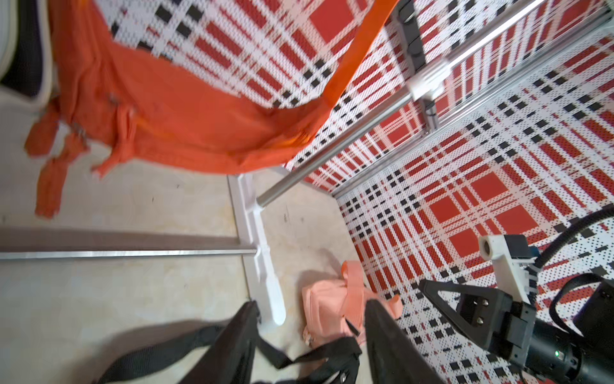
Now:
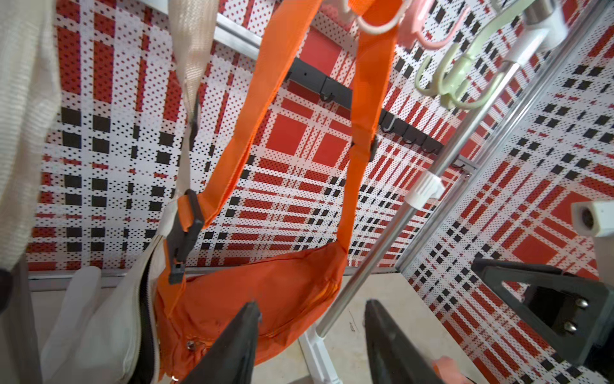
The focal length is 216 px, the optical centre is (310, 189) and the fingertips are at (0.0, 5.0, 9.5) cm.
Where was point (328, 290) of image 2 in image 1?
[297, 140]
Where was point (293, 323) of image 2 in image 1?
[252, 151]
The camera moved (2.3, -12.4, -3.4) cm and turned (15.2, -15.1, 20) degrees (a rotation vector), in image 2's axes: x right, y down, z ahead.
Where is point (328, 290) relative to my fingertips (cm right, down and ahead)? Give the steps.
Match in image 1: (297, 140)
Lens distortion: small, but non-square pixels can throw off triangulation
Estimated depth ≈ 30.7 cm
Right of the camera ≈ 2.6 cm
Down from the camera ≈ 13.4 cm
Offset = (right, down, depth) - fingertips = (2.6, 13.4, 30.7) - (0.0, 5.0, 9.5) = (2.6, 8.4, 21.2) cm
Would the fingertips close on that exact spot? no
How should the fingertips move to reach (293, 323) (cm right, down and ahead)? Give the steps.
Match in image 1: (252, 151)
Lens distortion: small, but non-square pixels can throw off triangulation
Estimated depth ≈ 27.7 cm
Right of the camera ≈ -2.1 cm
Down from the camera ≈ 16.1 cm
Offset = (right, down, depth) - fingertips = (-2.1, 16.1, 27.7) - (0.0, 5.0, 9.5) = (-2.1, 11.1, 18.2) cm
Would the fingertips close on that exact spot? no
